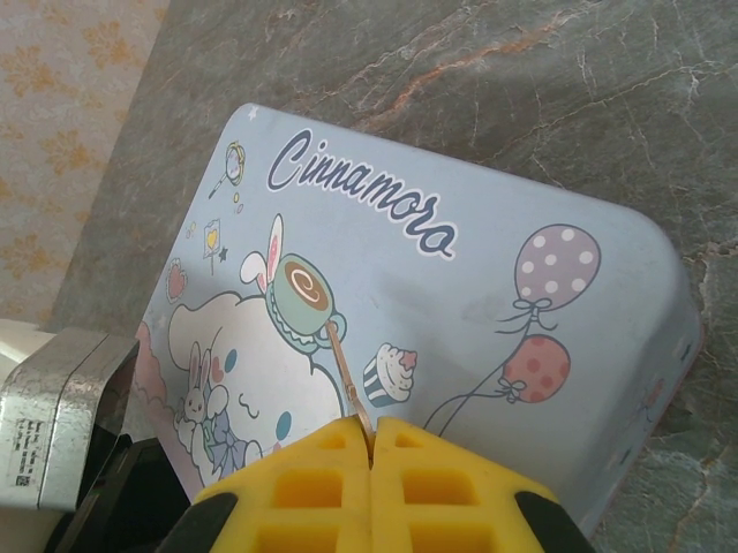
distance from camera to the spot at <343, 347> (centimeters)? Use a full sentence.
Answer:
The camera's distance to the spot at <343, 347> comes out to 11.7 cm.
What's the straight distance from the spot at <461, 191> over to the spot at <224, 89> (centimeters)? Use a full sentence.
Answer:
As the crow flies, the spot at <461, 191> to the spot at <224, 89> is 33.6 cm.
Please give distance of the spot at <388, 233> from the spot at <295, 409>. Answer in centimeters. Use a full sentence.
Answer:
The segment joining the spot at <388, 233> and the spot at <295, 409> has a length of 5.4 cm.
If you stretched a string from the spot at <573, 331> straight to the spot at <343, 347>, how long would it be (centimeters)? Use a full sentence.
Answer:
The segment joining the spot at <573, 331> and the spot at <343, 347> has a length of 5.7 cm.
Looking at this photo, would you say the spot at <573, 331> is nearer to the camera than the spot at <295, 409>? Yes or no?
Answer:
yes
